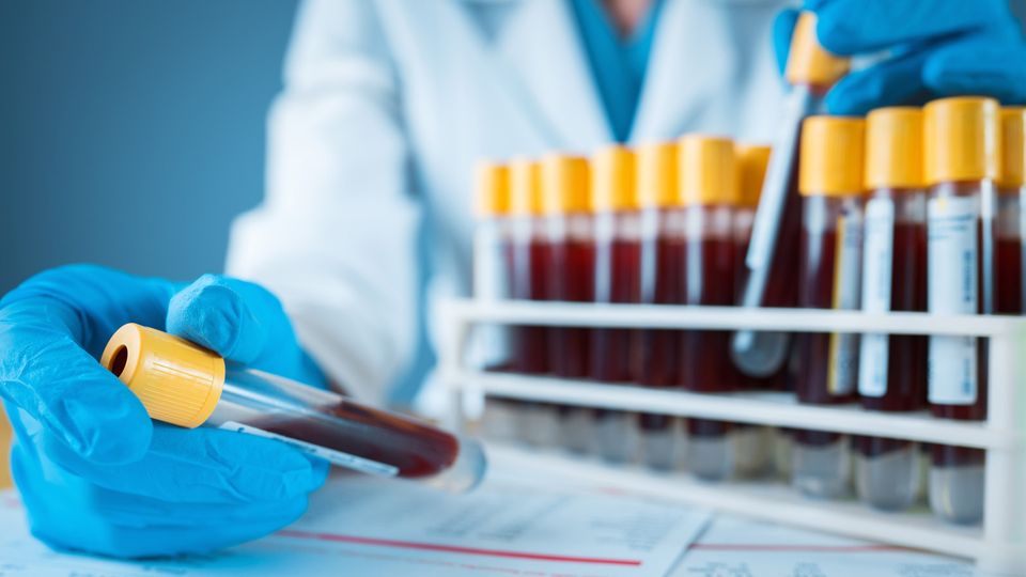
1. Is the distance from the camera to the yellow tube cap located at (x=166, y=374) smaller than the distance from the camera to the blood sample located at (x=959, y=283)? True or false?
True.
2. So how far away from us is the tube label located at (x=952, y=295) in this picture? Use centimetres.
25 cm.
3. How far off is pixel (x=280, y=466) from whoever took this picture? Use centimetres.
24 cm.
